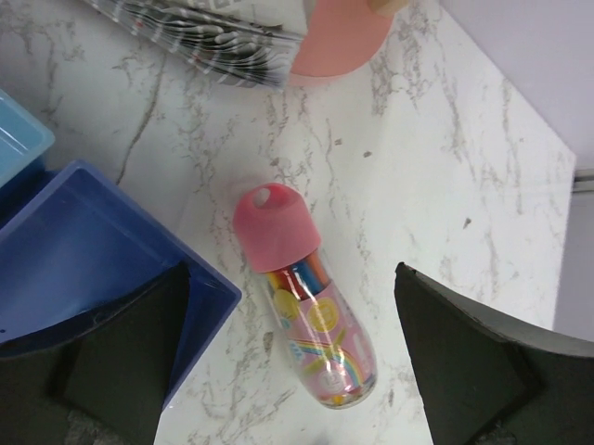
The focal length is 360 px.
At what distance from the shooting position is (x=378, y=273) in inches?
10.99

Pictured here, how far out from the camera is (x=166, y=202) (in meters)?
0.192

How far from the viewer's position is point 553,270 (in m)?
0.453

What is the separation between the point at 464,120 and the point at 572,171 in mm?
258

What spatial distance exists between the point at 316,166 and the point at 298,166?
0.60 inches

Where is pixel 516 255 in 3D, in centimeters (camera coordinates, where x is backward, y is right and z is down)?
(-40.1, 24.6, 3.6)

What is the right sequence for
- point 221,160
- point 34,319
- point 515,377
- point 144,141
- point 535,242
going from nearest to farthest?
point 515,377, point 34,319, point 144,141, point 221,160, point 535,242

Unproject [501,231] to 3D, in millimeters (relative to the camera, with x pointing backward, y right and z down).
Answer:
(-382, 219, 9)

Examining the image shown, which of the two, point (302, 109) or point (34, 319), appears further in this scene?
point (302, 109)

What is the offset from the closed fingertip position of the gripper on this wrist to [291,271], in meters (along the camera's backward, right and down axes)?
(-0.043, 0.000, 0.005)

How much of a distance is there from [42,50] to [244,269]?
0.478 feet

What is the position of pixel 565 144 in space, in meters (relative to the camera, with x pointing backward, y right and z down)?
(-0.477, 0.359, -0.105)

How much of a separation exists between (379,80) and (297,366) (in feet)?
0.716

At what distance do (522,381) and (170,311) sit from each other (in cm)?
10.5

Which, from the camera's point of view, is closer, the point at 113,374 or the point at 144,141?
the point at 113,374

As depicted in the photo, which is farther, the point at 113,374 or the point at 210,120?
the point at 210,120

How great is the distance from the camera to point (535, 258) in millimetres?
425

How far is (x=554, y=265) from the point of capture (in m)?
0.455

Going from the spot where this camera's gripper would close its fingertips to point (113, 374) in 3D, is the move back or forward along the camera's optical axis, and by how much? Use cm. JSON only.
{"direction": "back", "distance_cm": 6.1}

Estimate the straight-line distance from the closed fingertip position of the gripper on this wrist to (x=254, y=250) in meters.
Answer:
0.047

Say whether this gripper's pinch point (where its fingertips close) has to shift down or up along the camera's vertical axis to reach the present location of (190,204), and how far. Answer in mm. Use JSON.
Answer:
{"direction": "up", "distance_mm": 31}

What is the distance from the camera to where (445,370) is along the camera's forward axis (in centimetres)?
10.0

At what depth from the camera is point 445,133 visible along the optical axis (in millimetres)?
330

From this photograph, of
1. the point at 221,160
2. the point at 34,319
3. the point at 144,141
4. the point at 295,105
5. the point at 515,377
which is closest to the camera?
the point at 515,377

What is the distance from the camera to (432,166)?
1.043ft

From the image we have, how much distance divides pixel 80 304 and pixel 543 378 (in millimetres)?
170

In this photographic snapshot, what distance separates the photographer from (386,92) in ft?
0.939
